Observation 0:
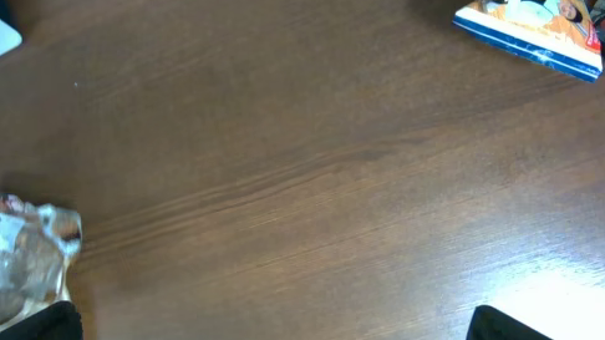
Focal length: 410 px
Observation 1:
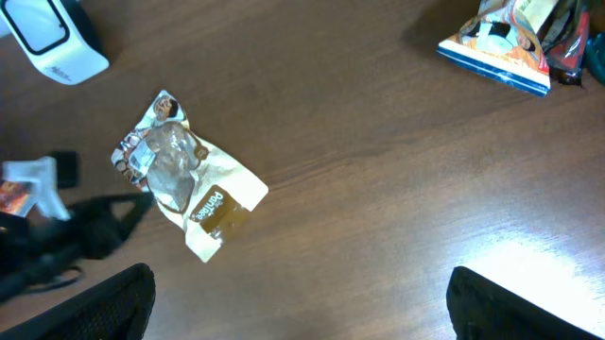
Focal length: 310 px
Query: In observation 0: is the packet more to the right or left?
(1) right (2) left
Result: (1) right
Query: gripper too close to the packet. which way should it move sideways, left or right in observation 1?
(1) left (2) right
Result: (2) right
